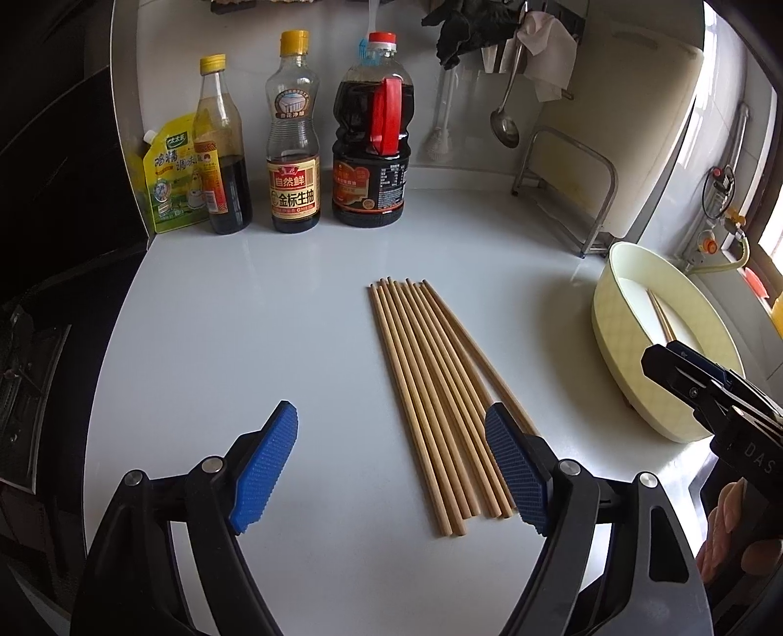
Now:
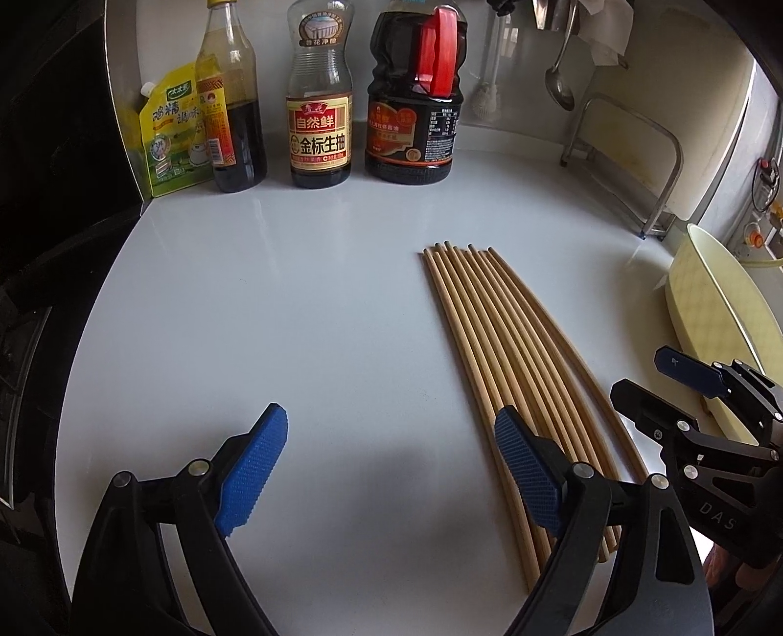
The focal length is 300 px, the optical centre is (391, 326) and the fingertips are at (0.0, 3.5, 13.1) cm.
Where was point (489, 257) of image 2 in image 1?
[422, 288]
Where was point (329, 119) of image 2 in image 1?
[300, 178]
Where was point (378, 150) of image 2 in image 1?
[341, 200]
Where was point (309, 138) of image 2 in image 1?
[285, 194]
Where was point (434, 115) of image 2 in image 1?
[384, 171]
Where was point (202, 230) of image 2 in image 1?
[202, 267]
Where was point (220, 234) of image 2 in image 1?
[217, 271]
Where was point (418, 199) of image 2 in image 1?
[374, 239]
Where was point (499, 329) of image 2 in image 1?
[425, 351]
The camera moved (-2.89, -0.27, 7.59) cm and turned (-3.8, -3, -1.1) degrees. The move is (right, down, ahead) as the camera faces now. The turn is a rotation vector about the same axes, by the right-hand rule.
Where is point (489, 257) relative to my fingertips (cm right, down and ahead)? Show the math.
In image 1: (422, 288)
Lens distortion: too large to triangulate
Depth by eye ~ 23.0 cm
Right of the camera ~ 7.9 cm
Down from the camera ~ -5.7 cm
Offset = (right, down, depth) - fingertips = (7.9, -5.7, 23.0) - (0.0, 3.5, 13.1) = (7.9, -9.2, 9.9) cm
Between the fingers? no
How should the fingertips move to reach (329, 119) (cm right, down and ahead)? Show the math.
In image 1: (300, 178)
Lens distortion: too large to triangulate
Depth by eye ~ 22.3 cm
Right of the camera ~ -5.7 cm
Down from the camera ~ -19.0 cm
Offset = (right, down, depth) - fingertips = (-5.7, -19.0, 22.3) - (0.0, 3.5, 13.1) = (-5.7, -22.5, 9.2) cm
Between the fingers? no
